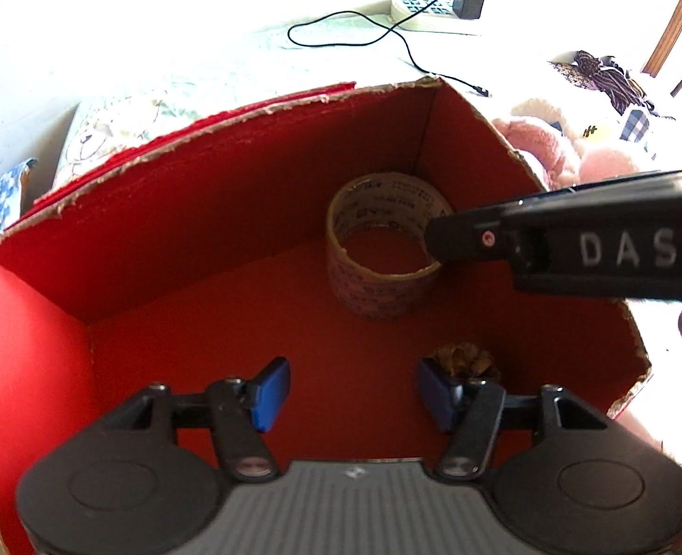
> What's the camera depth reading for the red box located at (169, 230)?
about 189 mm
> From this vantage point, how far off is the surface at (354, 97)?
about 162 mm
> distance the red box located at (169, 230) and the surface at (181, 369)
about 98 mm
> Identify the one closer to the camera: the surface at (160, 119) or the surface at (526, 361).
the surface at (526, 361)
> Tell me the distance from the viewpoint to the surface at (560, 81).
about 412 mm
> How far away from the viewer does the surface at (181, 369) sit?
about 221 mm
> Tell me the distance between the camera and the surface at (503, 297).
about 187 mm
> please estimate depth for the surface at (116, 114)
about 354 mm
